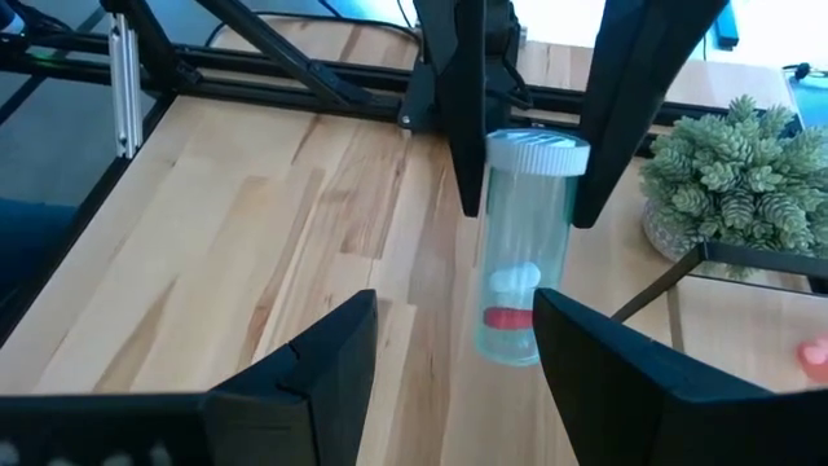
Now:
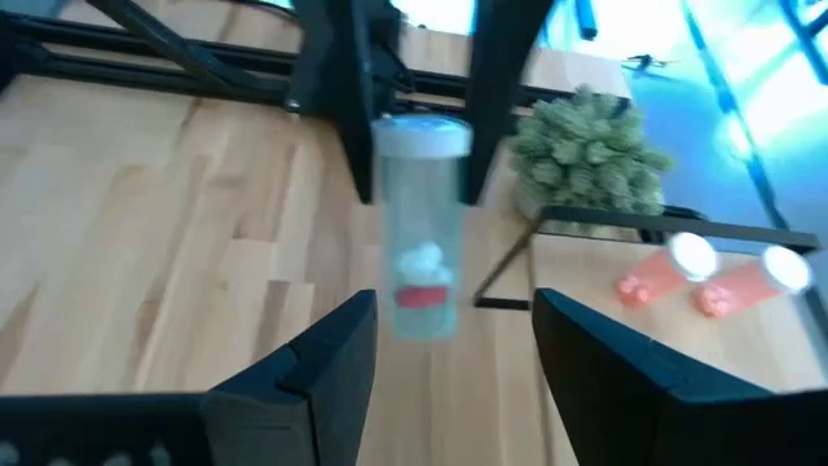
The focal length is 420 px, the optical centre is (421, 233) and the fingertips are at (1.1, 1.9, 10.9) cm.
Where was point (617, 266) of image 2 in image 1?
[798, 324]
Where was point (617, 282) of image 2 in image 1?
[801, 347]
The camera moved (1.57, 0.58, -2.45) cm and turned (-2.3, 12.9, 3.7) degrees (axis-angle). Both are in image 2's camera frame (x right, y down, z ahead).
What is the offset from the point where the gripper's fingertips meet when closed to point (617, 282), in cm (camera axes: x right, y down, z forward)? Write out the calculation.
In image 1: (801, 347)
Lens distortion: small
Corrected for the turn = (801, 347) rotated by (2.3, -12.9, -3.7) degrees = (659, 295)
Disparity in x = 659 - 617 = 42 px
Pixels from centre = 659 - 421 = 238 px
Depth = (focal length · move right - pixels from centre · move ahead) / disparity = (420 · 1.57 - 238 · (-2.45)) / 42 = (659.4 - (-583.1)) / 42 = 1242.5 / 42 = 29.6 cm
Right of the camera = (x - centre x) · depth / focal length = (617 - 421) · 29.6 / 420 = 13.8 cm
Down from the camera = (y - centre y) · depth / focal length = (282 - 233) · 29.6 / 420 = 3.5 cm
Offset = (right, down, depth) - fingertips = (13.8, 3.5, 29.6) - (1.1, 1.9, 10.9) = (12.7, 1.6, 18.7) cm
If I closed now, would that point be between the fingertips? no
